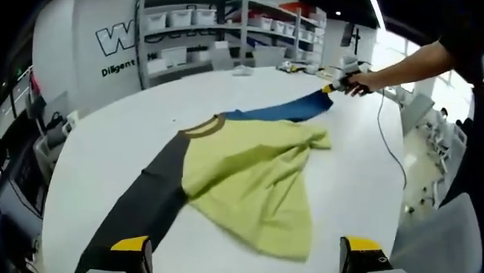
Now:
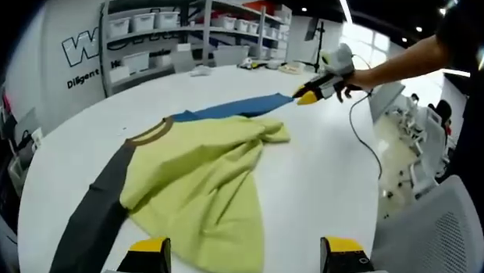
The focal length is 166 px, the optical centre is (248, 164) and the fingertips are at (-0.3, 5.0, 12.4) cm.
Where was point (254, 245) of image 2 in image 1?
[304, 234]
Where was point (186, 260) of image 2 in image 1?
[248, 242]
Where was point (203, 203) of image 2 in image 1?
[262, 196]
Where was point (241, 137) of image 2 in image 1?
[293, 141]
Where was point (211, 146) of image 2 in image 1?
[269, 147]
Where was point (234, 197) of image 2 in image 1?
[288, 193]
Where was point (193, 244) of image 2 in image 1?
[255, 229]
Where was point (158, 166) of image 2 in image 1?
[218, 159]
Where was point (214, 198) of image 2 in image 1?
[271, 192]
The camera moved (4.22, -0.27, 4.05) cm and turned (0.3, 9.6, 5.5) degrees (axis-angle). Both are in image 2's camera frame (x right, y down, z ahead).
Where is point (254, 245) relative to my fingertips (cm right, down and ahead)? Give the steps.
Same point in image 1: (304, 234)
Lens distortion: too large to triangulate
Estimated depth ≈ 17.3 cm
Right of the camera ≈ 0.8 cm
Down from the camera ≈ 9.2 cm
From the fingertips = (right, down, depth) − fingertips = (0.8, 9.2, 17.3) − (-0.3, 5.0, 12.4) = (1.1, 4.2, 4.9) cm
Would the fingertips close on that exact spot? no
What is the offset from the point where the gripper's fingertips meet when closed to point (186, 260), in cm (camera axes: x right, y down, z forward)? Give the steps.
Same point in image 1: (248, 242)
Lens distortion: too large to triangulate
Estimated depth ≈ 14.6 cm
Right of the camera ≈ -6.5 cm
Down from the camera ≈ 10.0 cm
From the fingertips = (right, down, depth) − fingertips = (-6.5, 10.0, 14.6) − (-0.3, 5.0, 12.4) = (-6.2, 5.0, 2.2) cm
Would the fingertips close on that exact spot? no
